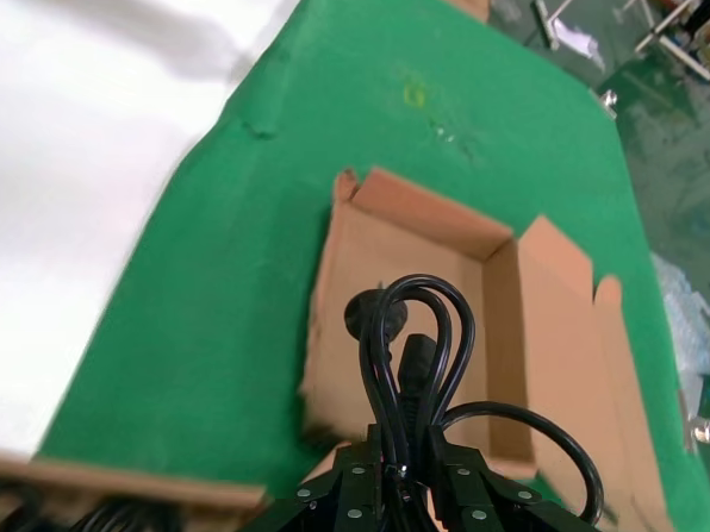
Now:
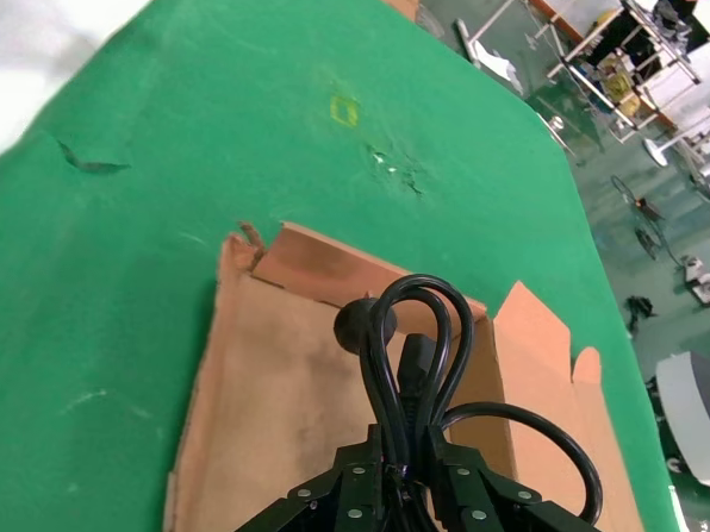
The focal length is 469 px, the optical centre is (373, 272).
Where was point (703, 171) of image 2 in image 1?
out of view
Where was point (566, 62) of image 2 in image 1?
[656, 33]
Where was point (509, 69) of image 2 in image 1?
[590, 46]
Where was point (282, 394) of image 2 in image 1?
[371, 275]
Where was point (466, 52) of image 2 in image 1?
[544, 32]
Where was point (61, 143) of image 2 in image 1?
[242, 122]
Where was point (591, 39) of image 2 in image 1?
[687, 5]
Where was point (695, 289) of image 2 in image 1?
out of view
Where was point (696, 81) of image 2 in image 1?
out of view
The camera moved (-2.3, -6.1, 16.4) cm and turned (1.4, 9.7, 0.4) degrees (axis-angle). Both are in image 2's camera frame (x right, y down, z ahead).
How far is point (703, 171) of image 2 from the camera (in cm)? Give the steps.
Match in image 1: out of view, so can't triangulate
Depth: about 498.6 cm
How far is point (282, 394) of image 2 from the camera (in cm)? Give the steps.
Match in image 1: (371, 275)
Lens distortion: small
Without the rotation = (371, 275) rotated by (-1.4, -9.7, -0.4) degrees = (291, 287)
Disparity in y = 287 - 394 = -107 px
Pixels from centre = 287 - 272 = 15 px
Depth = (focal length * move down - pixels from centre * move ahead) / disparity = (469 * (-6.1) - 15 * 16.4) / (-107) = (-2860.9 - 246) / (-107) = -3106.9 / (-107) = 29.0 cm
